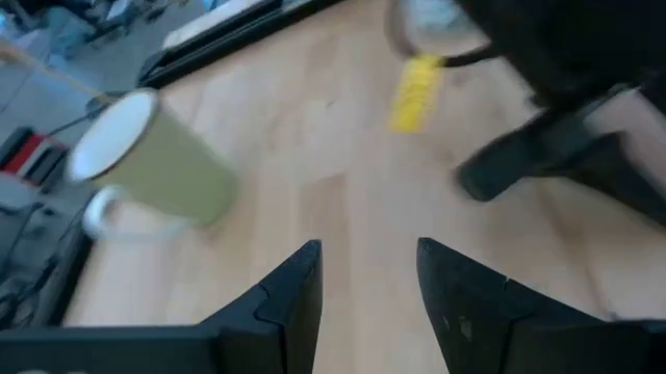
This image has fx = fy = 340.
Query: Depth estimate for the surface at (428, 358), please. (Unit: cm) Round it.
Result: I'd estimate 21 centimeters.
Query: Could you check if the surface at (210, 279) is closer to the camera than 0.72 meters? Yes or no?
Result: yes
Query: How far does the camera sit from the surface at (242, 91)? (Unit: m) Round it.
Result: 0.45 meters.
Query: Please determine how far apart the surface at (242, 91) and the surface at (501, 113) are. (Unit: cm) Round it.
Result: Around 32 centimeters, point to point.
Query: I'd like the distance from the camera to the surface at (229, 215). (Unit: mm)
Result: Roughly 344 millimeters.
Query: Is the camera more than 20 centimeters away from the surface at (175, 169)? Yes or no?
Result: yes
